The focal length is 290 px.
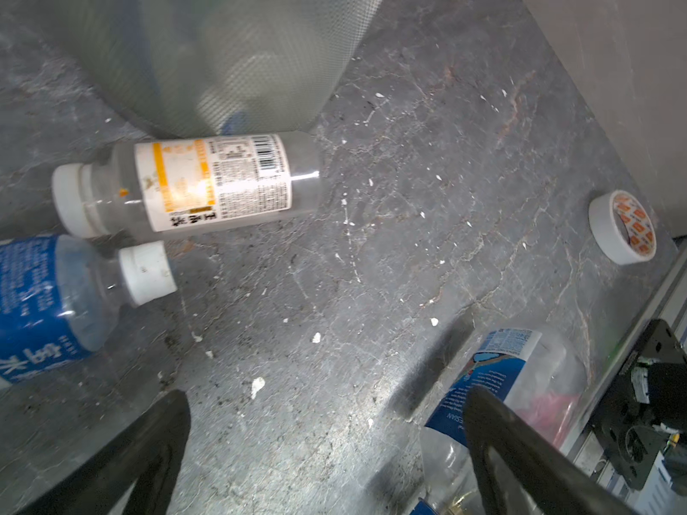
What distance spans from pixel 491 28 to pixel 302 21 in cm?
43.4

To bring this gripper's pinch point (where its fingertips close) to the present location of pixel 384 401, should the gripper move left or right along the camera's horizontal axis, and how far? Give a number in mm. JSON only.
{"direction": "right", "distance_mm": 38}

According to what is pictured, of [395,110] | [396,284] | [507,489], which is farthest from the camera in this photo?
[395,110]

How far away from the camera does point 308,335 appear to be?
22.2 cm

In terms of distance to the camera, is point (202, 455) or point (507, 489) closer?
point (507, 489)

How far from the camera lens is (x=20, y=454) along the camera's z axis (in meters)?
0.150

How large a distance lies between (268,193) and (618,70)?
62.8 centimetres

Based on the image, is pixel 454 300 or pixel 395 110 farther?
pixel 395 110

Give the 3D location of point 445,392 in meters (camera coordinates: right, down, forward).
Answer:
(0.087, 0.107, 0.258)

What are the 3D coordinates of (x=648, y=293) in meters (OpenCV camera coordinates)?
(0.411, 0.045, 0.415)

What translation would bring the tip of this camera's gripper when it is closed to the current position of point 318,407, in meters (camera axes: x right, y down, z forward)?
(-0.013, 0.055, 0.118)

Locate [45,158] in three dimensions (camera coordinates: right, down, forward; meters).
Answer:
(-0.199, -0.062, 0.179)

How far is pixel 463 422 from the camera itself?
4.11 inches

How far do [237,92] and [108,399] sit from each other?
189 mm

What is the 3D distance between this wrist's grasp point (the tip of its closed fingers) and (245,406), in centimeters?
12.6

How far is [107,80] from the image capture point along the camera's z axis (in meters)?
0.176

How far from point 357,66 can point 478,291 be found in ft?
0.837

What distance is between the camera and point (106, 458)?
6.5 cm

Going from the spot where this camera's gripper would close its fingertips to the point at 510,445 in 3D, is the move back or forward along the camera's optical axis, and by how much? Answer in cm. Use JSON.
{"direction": "back", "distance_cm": 1.9}

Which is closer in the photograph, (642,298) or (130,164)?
(130,164)

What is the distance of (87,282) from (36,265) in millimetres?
19

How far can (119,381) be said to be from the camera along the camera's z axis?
172 mm

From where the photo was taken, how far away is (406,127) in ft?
1.024

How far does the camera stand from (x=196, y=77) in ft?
0.517

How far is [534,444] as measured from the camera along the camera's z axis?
73 millimetres

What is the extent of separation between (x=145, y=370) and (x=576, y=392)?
0.306 m

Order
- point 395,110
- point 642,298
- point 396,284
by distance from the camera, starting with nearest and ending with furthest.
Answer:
point 396,284 < point 395,110 < point 642,298
